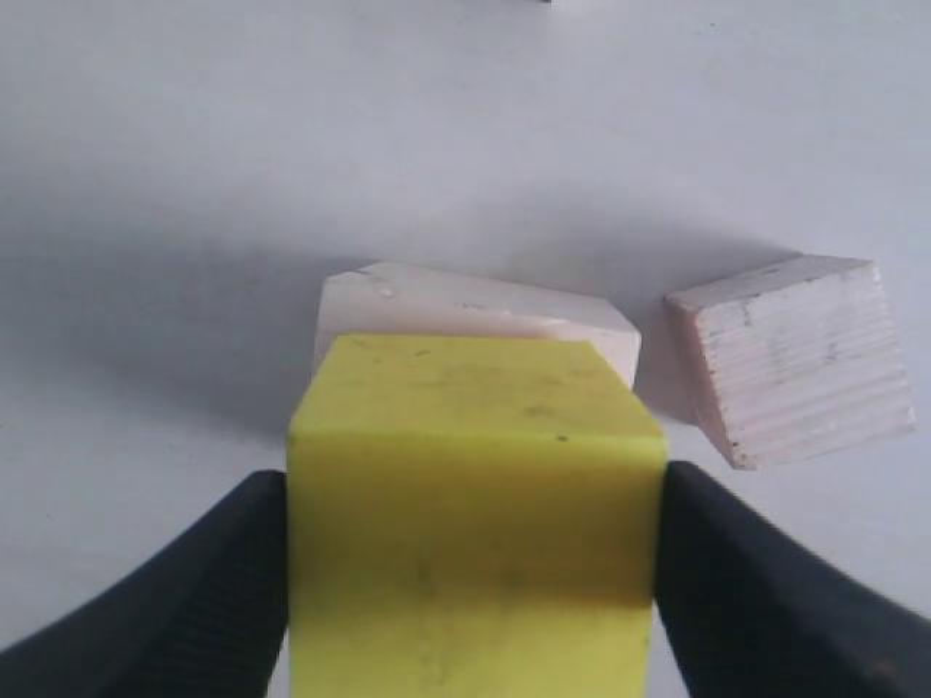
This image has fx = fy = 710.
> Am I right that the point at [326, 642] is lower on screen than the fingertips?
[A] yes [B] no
[A]
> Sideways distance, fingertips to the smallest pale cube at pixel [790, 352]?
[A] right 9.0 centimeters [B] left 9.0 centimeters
[A]
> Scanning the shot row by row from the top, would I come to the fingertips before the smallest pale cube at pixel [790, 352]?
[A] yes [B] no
[B]
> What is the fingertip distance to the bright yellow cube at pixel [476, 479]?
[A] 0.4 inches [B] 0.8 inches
[B]
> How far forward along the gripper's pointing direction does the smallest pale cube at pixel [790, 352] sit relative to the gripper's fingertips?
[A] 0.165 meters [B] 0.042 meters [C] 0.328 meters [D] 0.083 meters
[D]
